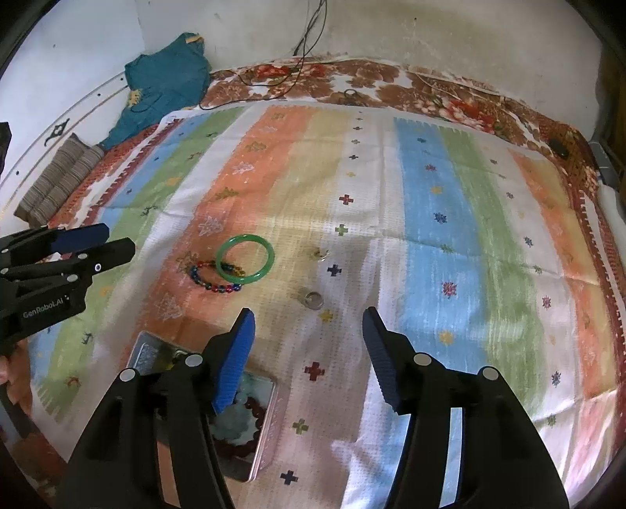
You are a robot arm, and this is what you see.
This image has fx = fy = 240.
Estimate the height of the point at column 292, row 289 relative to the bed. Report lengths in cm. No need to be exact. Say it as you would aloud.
Zero centimetres

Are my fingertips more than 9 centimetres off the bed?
Yes

